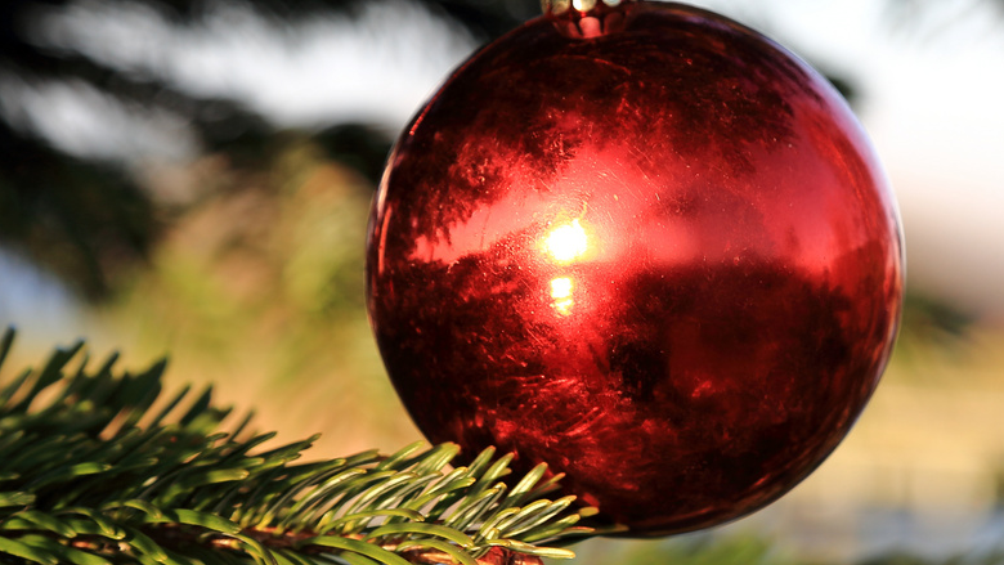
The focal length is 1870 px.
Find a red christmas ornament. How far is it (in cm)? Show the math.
Location: (639, 254)
Edge pixels: (507, 35), (783, 492)
Apparent size = √((783 − 507)² + (492 − 35)²) = 534 px
Physical size ≈ 6.0 cm
Depth = focal length × physical size / apparent size = 1870 × 6.0 / 534 = 21.0 cm
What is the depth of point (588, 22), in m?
0.219
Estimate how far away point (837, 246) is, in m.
0.215
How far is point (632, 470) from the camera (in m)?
0.211
